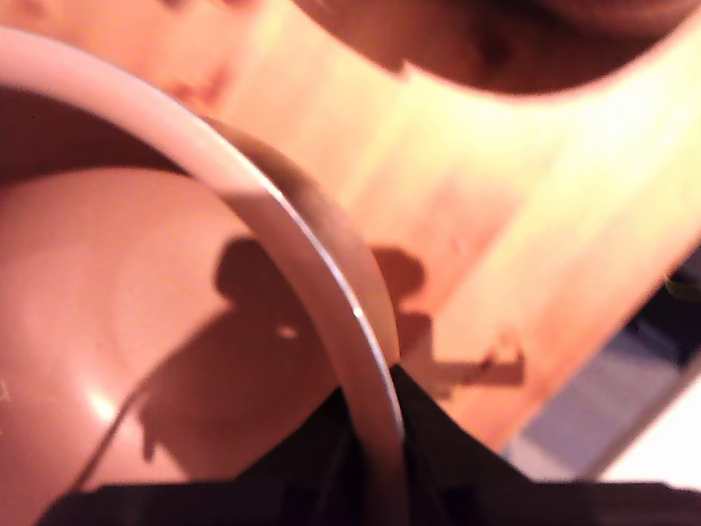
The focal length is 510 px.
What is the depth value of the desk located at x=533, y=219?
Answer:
31.4cm
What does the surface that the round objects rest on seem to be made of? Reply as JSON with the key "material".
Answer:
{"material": "wood"}
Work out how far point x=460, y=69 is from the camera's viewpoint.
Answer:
30.5cm
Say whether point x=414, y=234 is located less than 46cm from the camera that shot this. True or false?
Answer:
True
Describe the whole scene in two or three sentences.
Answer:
A close-up view shows the rim and inside of a pinkish, rounded container on a light brown surface, with dark gripper fingers at the bottom of the photo on either side of the rim. Part of another round object is at the top right, and strong warm light casts dark shadows. Past the edge of the surface, on the right, there are blurry grey, dark and white areas.
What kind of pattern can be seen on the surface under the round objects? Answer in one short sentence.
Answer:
It has a wood-grain pattern with diagonal bands and some darker reddish marks.
